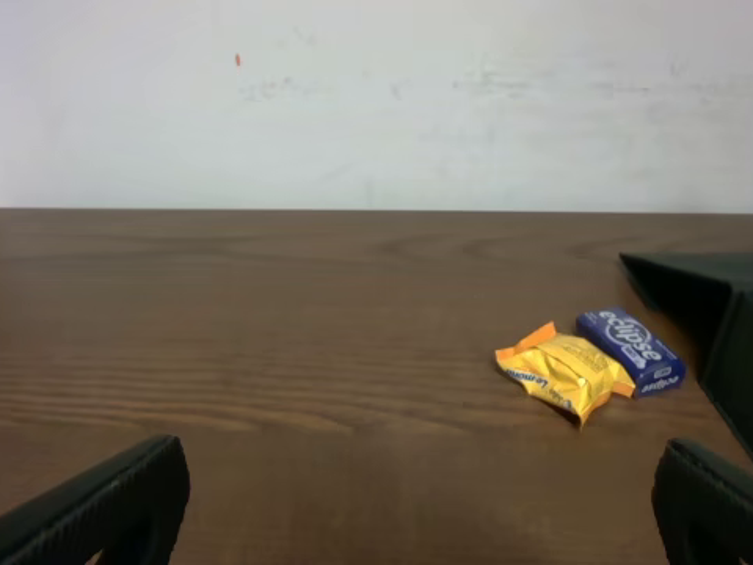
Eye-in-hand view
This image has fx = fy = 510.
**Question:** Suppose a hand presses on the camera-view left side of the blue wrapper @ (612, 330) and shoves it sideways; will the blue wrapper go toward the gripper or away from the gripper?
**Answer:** away from the gripper

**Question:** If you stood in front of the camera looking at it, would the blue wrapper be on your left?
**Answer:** yes

